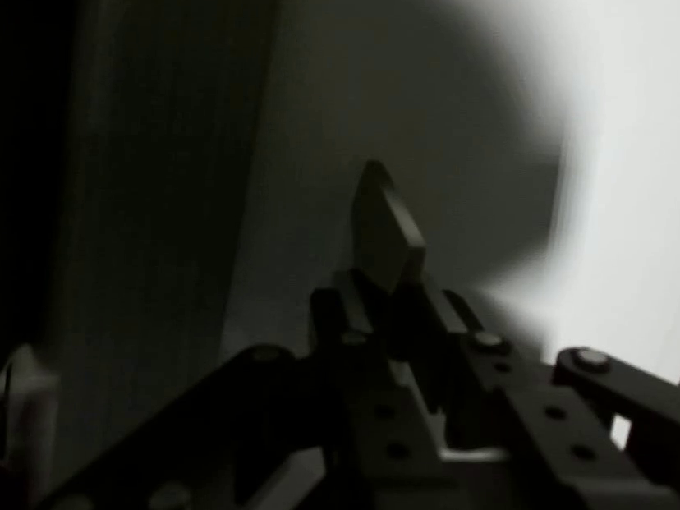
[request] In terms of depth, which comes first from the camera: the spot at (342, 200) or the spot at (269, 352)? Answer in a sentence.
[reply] I'd say the spot at (269, 352).
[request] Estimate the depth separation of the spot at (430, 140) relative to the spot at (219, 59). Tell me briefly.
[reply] by 35 mm
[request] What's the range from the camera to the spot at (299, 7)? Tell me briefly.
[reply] About 140 mm from the camera.
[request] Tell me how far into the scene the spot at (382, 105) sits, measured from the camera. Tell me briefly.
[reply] Looks like 157 mm.
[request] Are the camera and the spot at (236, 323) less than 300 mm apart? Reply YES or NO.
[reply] YES
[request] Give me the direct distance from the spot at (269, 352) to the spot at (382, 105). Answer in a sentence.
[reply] It's about 73 mm.
